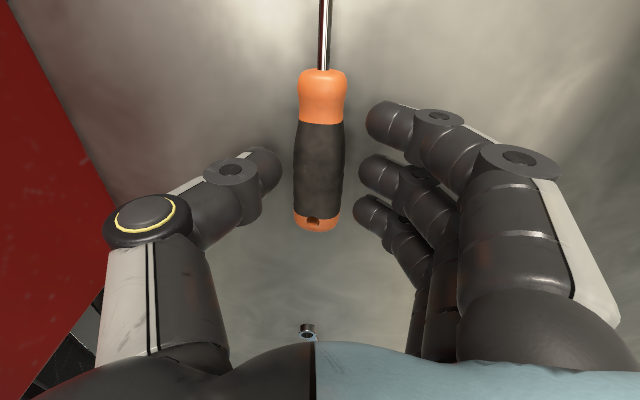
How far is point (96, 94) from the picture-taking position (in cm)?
15.6

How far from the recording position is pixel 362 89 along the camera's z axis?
0.504ft

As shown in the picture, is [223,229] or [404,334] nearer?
[223,229]

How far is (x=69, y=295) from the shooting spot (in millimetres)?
169

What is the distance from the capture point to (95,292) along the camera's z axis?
0.623 feet

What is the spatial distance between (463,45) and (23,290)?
0.268m

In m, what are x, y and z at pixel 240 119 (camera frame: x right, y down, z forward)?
(-0.049, -0.050, 0.165)

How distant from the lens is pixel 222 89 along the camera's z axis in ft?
0.504

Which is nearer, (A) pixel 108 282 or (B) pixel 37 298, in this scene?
(A) pixel 108 282

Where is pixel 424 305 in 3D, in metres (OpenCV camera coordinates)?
(0.045, 0.045, 0.113)

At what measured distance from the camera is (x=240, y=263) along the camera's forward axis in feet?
0.818

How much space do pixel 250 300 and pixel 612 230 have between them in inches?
13.30

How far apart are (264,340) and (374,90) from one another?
32.8cm

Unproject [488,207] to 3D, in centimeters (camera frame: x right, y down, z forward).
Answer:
(4.4, 0.2, 6.9)

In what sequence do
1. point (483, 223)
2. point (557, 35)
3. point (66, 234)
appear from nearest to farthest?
point (483, 223), point (557, 35), point (66, 234)

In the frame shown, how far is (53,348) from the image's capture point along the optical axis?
0.525 ft

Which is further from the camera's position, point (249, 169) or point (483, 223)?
point (249, 169)

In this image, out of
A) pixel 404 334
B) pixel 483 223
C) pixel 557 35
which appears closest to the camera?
pixel 483 223

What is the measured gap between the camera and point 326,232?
8.83 inches

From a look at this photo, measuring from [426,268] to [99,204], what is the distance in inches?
8.67

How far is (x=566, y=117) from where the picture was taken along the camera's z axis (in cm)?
16.3

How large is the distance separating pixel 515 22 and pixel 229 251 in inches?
9.82

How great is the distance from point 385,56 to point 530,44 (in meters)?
0.076
